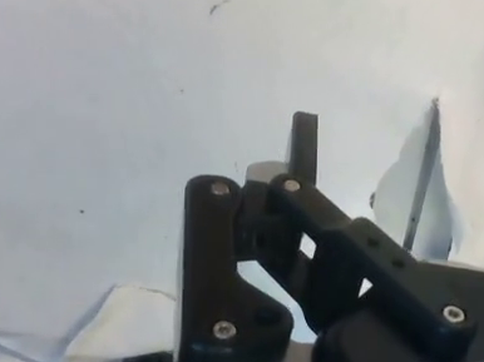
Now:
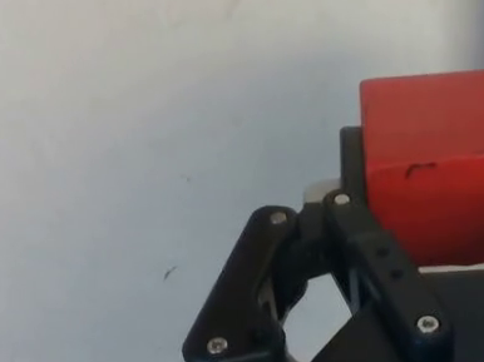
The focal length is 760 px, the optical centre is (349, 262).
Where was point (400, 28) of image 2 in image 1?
out of view
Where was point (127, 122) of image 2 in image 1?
out of view
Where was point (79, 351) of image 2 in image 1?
[100, 78]
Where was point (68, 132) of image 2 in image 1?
out of view
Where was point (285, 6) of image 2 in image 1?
out of view
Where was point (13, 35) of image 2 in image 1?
out of view
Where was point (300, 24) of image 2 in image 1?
out of view
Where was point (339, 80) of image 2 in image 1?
out of view
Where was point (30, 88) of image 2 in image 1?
out of view
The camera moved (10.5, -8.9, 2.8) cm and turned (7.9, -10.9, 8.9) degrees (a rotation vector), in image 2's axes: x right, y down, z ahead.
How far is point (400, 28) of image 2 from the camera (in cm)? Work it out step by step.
Match in image 1: out of view, so can't triangulate
Depth by eye ≈ 37.2 cm
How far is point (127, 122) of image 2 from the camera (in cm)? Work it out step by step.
Match in image 1: out of view, so can't triangulate
Depth by eye ≈ 40.4 cm
